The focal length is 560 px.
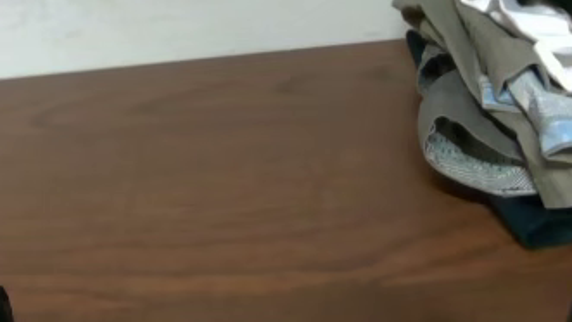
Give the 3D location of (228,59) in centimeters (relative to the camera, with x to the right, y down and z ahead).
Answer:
(-6.3, -11.2, 61.3)

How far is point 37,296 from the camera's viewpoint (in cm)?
34.7

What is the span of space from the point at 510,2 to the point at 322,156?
175 mm

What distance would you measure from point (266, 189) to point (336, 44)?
25.9 centimetres

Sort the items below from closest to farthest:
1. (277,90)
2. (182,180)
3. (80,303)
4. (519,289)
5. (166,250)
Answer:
1. (519,289)
2. (80,303)
3. (166,250)
4. (182,180)
5. (277,90)

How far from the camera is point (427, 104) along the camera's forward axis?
36.2 centimetres

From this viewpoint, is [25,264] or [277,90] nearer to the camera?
[25,264]

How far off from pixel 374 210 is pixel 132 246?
6.43 inches

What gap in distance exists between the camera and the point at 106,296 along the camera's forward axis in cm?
34.2

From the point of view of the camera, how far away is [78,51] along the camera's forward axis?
0.610m

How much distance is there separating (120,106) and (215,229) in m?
0.223

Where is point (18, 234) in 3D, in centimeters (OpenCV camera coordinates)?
(-18.9, 5.2, 39.9)

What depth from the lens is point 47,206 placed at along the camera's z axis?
42.2cm

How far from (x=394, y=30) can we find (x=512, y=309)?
0.373 m

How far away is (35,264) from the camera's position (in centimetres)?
37.1

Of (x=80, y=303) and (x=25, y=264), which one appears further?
(x=25, y=264)

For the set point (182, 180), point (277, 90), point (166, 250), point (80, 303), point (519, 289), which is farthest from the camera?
point (277, 90)

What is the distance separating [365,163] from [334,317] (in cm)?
14.7

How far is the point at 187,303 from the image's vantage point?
0.332 metres

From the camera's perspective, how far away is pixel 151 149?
1.562 feet

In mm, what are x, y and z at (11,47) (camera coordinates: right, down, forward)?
(-302, -125, 606)

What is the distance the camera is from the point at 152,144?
481 millimetres

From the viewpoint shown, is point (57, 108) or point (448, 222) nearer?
point (448, 222)
